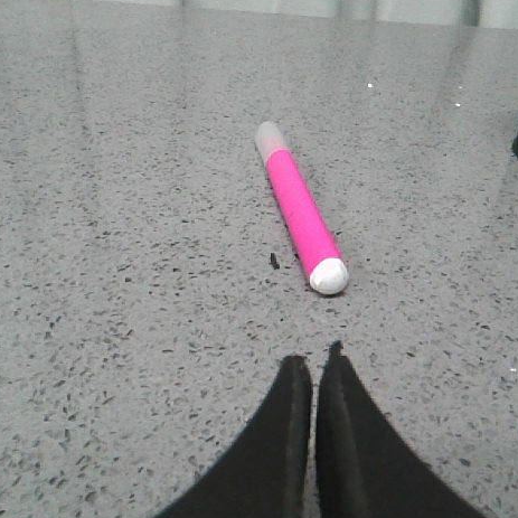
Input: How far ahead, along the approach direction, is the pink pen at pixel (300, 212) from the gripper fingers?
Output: 5 inches
